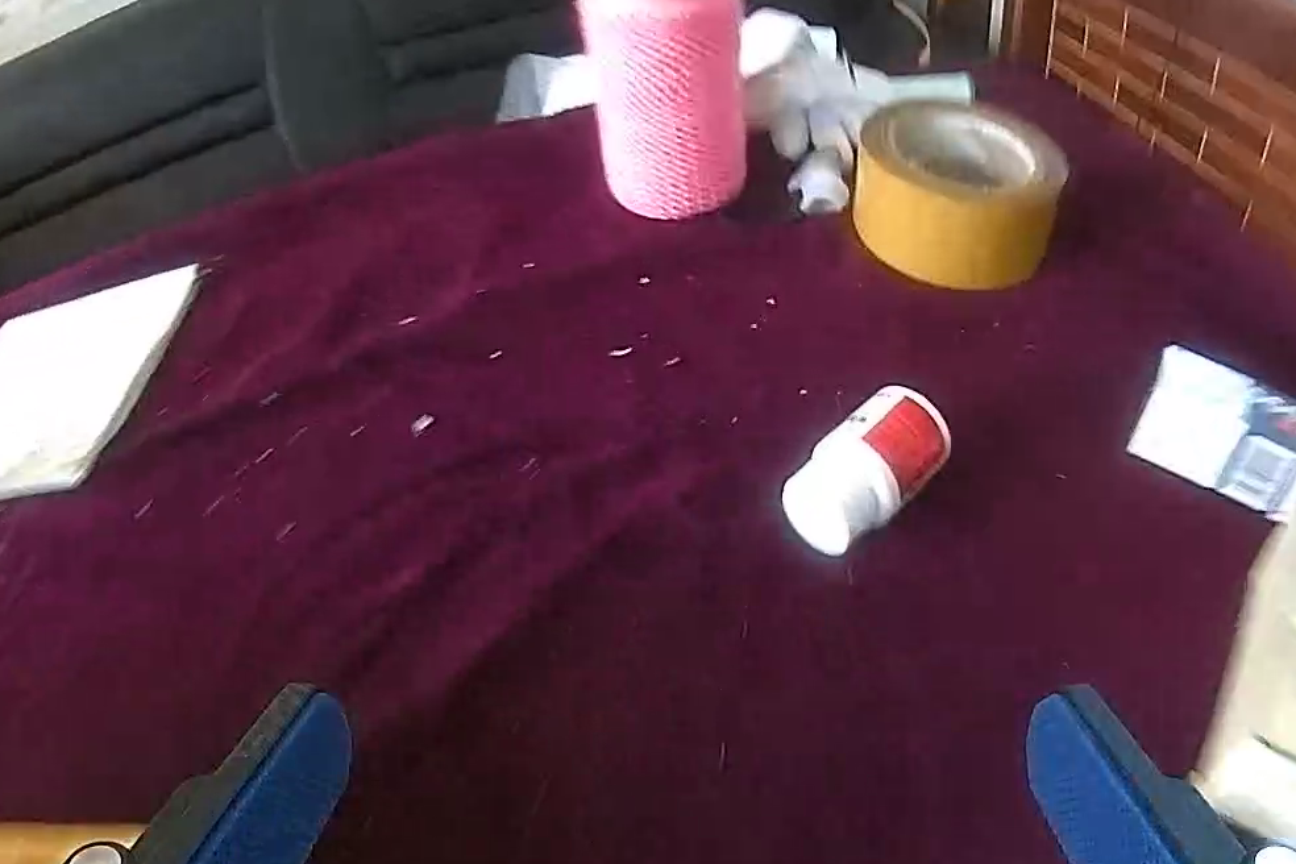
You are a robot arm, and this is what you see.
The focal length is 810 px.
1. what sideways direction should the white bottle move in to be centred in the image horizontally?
left
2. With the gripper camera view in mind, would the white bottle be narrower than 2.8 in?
yes
